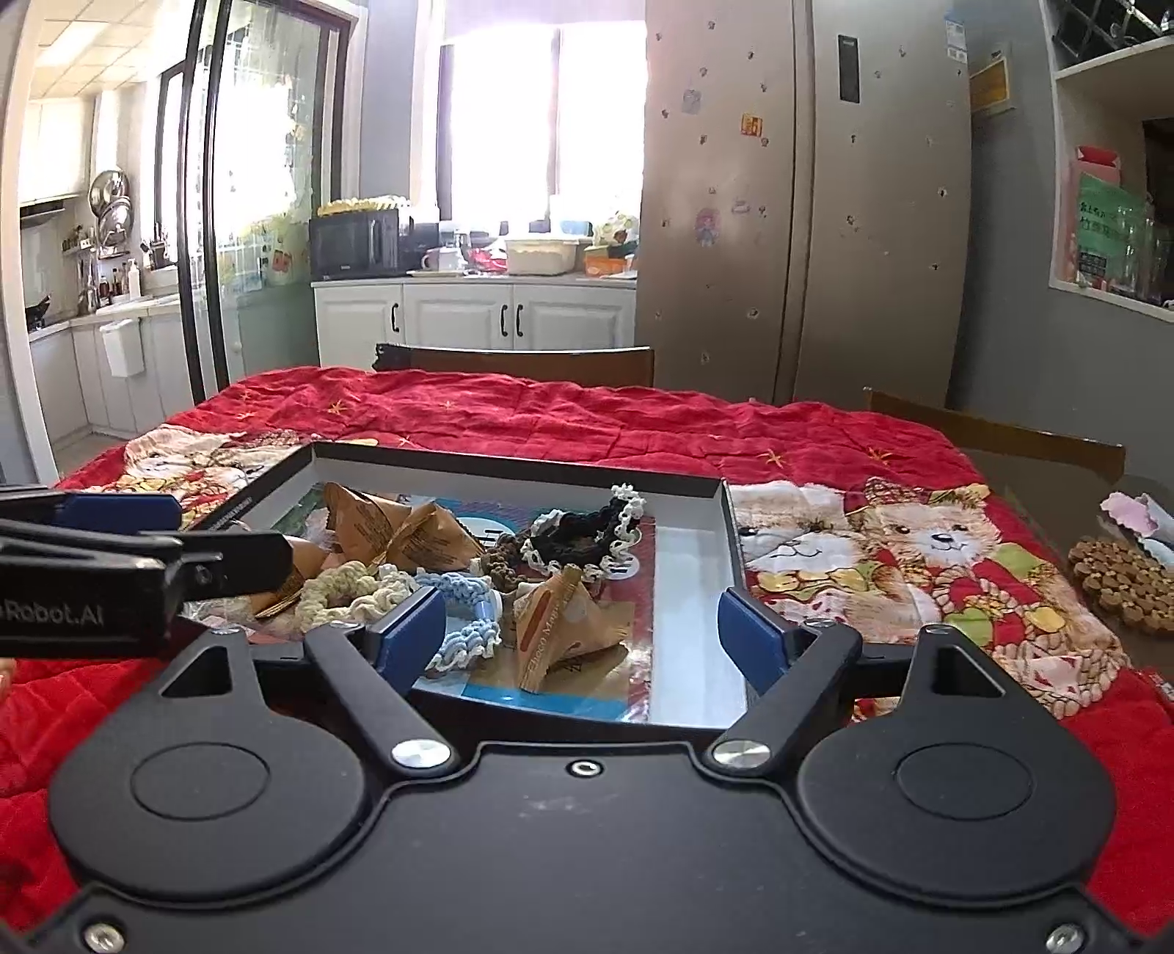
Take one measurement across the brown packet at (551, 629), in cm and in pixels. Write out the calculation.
Real span ≈ 3.5 cm
Edges: (528, 592), (569, 657)
Apparent span = √((569 − 528)² + (657 − 592)²) = 77 px
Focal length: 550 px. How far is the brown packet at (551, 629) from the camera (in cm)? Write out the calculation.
Distance from the camera = focal length × real span ÷ apparent span = 550 × 3.5 ÷ 77 = 25.0 cm
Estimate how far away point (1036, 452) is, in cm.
60.2
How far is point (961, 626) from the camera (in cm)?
26.6
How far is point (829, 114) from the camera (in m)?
1.095
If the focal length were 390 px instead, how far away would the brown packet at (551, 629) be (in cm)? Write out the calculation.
Distance from the camera = focal length × real span ÷ apparent span = 390 × 3.5 ÷ 77 = 17.7 cm
